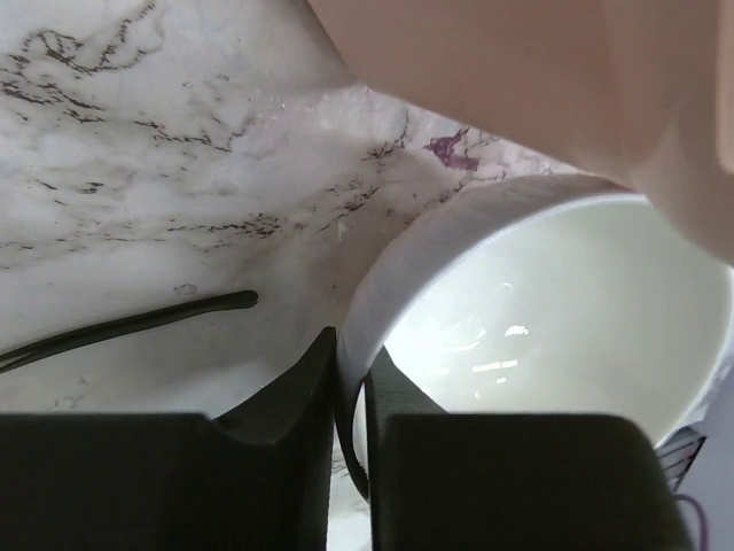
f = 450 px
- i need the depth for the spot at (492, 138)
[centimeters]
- 17.0 cm
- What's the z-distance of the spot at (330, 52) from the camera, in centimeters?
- 12.4 cm
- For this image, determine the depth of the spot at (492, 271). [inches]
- 6.6 in
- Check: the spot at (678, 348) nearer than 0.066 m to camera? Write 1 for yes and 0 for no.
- 0
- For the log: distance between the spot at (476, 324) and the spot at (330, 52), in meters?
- 0.110 m
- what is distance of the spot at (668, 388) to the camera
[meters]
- 0.157 m
